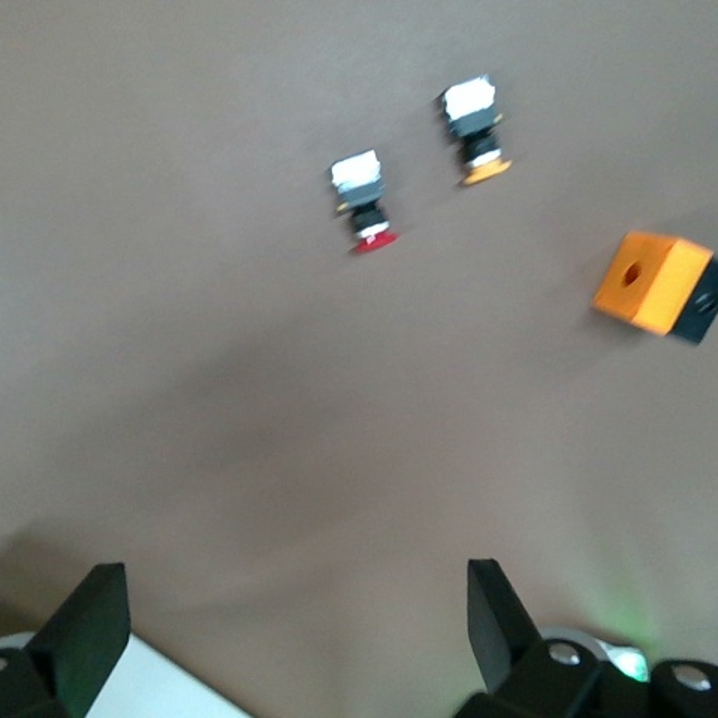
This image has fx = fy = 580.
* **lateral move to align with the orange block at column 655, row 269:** Right: 0.274 m
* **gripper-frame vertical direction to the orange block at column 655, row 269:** Up
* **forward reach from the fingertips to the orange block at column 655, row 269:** 0.315 m
